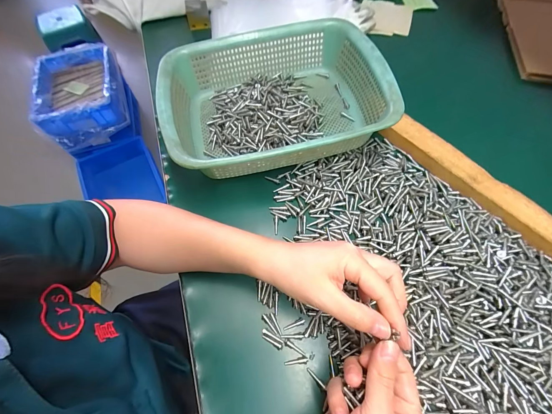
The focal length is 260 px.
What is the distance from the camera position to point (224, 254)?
0.816 ft

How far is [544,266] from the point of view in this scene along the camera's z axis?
0.307 metres

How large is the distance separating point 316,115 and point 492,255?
11.23 inches

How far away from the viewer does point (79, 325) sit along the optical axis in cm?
21.5

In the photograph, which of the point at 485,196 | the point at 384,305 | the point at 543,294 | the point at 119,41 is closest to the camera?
the point at 384,305

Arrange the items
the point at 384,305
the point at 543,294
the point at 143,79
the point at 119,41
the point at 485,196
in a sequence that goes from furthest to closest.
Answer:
the point at 143,79, the point at 119,41, the point at 485,196, the point at 543,294, the point at 384,305

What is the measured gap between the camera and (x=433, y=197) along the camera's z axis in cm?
34.1

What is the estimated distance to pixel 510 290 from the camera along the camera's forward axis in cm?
28.4

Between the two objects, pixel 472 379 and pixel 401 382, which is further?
pixel 472 379

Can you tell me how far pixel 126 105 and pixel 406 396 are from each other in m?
1.273

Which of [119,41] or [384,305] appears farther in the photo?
[119,41]

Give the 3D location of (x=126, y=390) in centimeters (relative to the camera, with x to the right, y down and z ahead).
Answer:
(-11.7, 14.3, 20.6)

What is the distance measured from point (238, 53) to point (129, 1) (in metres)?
0.263

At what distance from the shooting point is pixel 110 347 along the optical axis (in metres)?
0.220

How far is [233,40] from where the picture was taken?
0.383m

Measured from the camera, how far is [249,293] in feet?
1.002

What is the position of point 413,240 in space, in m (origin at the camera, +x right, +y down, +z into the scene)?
(0.167, 0.040, 0.322)

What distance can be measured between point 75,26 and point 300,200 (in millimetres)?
1395

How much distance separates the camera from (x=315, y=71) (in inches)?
17.44

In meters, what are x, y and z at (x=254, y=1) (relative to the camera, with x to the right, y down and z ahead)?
(-0.044, -0.415, 0.528)

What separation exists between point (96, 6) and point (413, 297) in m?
0.678

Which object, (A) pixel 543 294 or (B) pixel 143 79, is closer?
(A) pixel 543 294

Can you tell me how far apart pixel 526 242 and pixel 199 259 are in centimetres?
38.7
